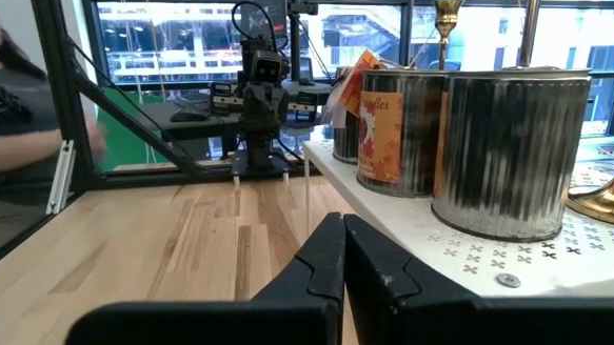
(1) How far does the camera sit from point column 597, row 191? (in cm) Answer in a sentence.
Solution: In camera coordinates, point column 597, row 191 has a depth of 22.0cm.
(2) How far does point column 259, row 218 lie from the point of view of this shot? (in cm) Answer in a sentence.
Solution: The z-distance from the camera to point column 259, row 218 is 57.9cm.
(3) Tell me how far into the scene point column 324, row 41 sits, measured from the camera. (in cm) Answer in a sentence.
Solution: The estimated depth of point column 324, row 41 from the camera is 362.4cm.
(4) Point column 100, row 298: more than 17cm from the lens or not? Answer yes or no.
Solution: Yes.
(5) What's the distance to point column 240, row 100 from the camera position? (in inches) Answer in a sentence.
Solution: The distance from the camera to point column 240, row 100 is 23.9in.
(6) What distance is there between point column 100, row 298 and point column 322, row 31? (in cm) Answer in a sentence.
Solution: The straight-line distance between point column 100, row 298 and point column 322, row 31 is 363.4cm.
